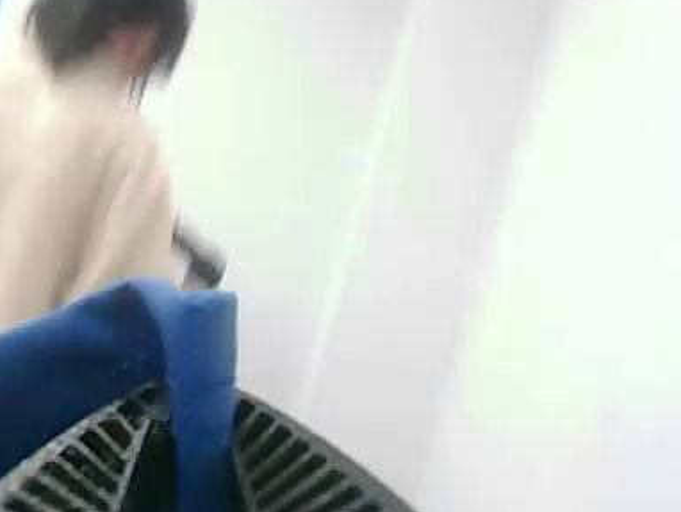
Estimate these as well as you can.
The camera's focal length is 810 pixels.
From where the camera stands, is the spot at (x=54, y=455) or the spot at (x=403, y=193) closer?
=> The spot at (x=54, y=455)
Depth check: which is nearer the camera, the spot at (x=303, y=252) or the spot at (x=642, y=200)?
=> The spot at (x=642, y=200)
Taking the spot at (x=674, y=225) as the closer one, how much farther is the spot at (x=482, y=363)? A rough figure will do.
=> 0.3 m
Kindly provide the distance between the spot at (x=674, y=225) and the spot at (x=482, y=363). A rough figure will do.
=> 0.4 m
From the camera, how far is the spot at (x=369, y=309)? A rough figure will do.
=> 1.5 m
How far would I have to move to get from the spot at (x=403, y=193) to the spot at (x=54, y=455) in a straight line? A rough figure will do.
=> 1.5 m
